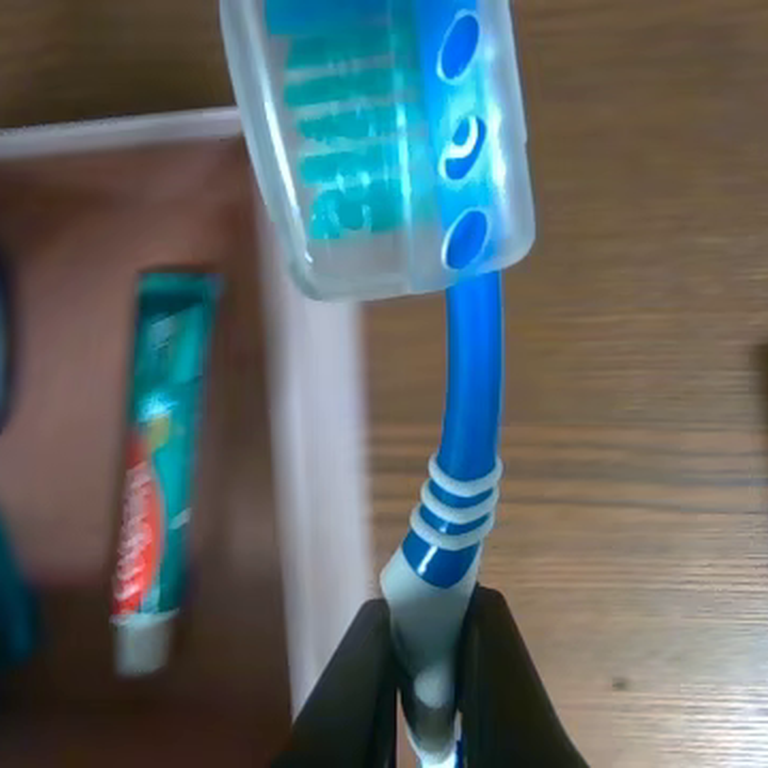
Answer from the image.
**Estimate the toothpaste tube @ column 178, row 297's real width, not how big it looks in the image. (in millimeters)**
It's about 23 millimeters across.

